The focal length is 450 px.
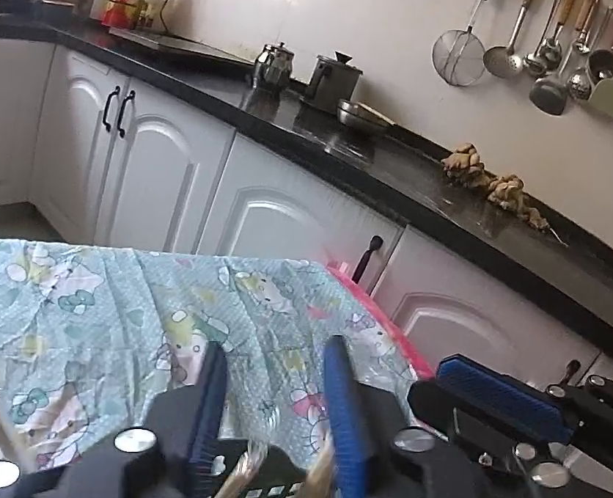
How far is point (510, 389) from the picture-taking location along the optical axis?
14.9 centimetres

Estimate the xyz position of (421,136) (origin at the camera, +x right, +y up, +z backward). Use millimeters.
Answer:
(330, 318, -1230)

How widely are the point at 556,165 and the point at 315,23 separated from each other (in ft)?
2.778

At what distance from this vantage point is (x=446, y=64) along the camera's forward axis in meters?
1.126

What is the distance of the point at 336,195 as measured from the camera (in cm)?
78.5

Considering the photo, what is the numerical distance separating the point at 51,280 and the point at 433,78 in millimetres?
1101

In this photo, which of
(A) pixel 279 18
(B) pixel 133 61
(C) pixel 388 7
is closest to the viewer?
(B) pixel 133 61

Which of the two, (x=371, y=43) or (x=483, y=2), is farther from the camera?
(x=371, y=43)

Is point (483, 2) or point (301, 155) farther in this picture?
point (483, 2)

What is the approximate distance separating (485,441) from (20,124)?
1544mm

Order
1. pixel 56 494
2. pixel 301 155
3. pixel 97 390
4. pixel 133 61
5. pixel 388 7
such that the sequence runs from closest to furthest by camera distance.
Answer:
pixel 56 494 < pixel 97 390 < pixel 301 155 < pixel 133 61 < pixel 388 7

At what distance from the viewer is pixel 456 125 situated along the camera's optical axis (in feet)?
3.852

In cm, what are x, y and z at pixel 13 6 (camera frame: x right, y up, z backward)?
(-106.1, 90.6, -123.5)

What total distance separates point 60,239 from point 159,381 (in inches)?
46.04

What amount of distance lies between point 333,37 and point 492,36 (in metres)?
0.497

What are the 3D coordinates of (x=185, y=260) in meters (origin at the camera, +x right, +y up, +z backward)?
(-0.168, -0.016, -0.614)

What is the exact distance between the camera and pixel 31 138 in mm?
1286

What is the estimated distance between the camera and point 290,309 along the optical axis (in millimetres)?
601

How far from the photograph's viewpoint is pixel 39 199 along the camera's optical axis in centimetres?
137.8

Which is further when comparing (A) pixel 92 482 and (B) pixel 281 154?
(B) pixel 281 154

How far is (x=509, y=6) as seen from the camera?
3.348 feet

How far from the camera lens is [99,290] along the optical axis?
480 millimetres

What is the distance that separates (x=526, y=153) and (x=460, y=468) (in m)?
1.193
